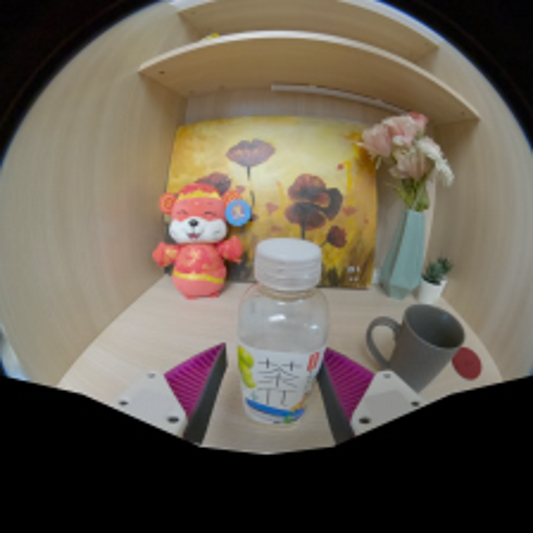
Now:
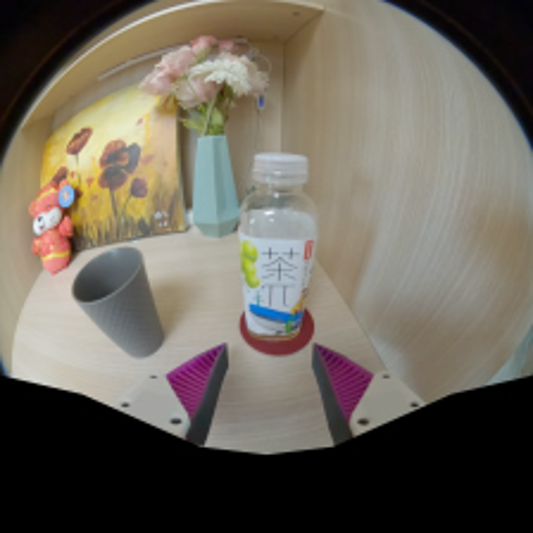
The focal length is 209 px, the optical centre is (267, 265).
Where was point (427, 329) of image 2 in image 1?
out of view
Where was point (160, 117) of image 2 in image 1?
[361, 172]
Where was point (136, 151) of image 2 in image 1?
[338, 197]
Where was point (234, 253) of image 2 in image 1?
hidden
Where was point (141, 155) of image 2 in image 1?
[343, 204]
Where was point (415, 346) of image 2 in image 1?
out of view
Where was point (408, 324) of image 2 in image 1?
out of view
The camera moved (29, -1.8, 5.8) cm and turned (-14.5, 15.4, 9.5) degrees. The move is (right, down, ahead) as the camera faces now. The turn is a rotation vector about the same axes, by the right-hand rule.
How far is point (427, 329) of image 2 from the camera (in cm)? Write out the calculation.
Match in image 1: out of view, so can't triangulate
Estimated depth ≈ 13.1 cm
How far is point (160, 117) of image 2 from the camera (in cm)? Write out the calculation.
Match in image 1: (361, 172)
Lens distortion: too large to triangulate
Estimated depth ≈ 30.9 cm
